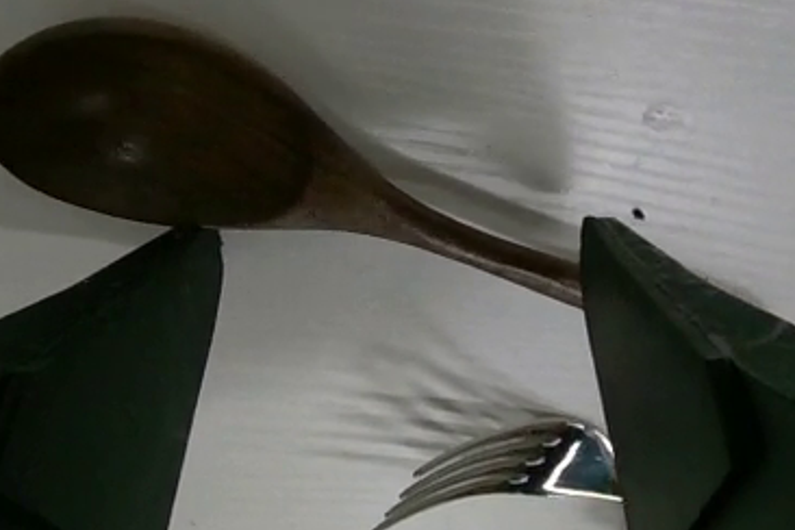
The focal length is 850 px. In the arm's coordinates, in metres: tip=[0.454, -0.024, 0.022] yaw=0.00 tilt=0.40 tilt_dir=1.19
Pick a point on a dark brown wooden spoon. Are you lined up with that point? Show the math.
Dark brown wooden spoon: at (124, 118)
Spot straight below the gripper: (393, 231)
Offset right in the image ~ -0.040 m
Offset up in the image ~ 0.030 m
Image right, in the arm's axes = (cos(yaw), sin(yaw)) = (cos(0.00), sin(0.00)) = (1.000, 0.000)
Image up, in the arm's axes = (-sin(yaw), cos(yaw)) = (0.000, 1.000)
Move = offset right * image right + offset up * image up = -0.040 * (1.000, 0.000) + 0.030 * (0.000, 1.000) = (-0.040, 0.030) m
Goal = tip + move = (0.454, -0.024) + (-0.040, 0.030) = (0.414, 0.006) m
Distance to move = sqrt((-0.040)**2 + 0.030**2) = 0.050 m
Lined up (within 0.02 m)? 0.050 >= 0.02, so no
